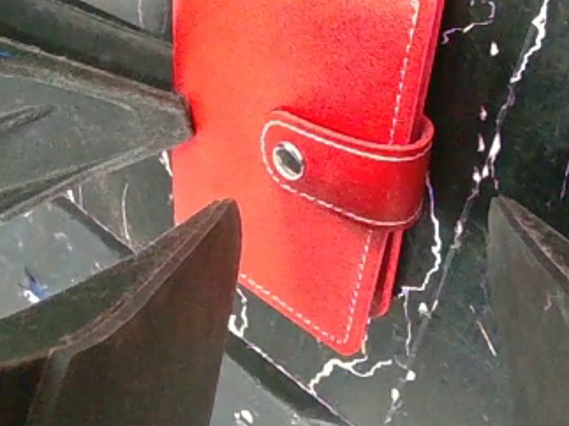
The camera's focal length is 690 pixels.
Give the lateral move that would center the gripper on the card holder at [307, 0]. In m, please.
0.012 meters left.
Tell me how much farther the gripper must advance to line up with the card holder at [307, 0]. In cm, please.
Around 3.3 centimeters.
